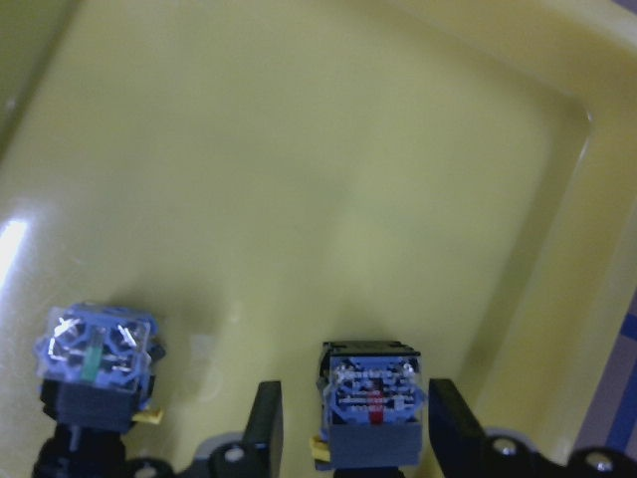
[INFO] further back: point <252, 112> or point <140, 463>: Point <252, 112>.
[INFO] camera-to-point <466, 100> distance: 195 millimetres.
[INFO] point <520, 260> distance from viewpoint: 196 millimetres.
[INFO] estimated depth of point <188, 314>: 182 millimetres.
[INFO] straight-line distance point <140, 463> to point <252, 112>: 131 millimetres.
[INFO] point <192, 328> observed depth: 182 millimetres.
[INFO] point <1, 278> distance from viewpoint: 175 millimetres.
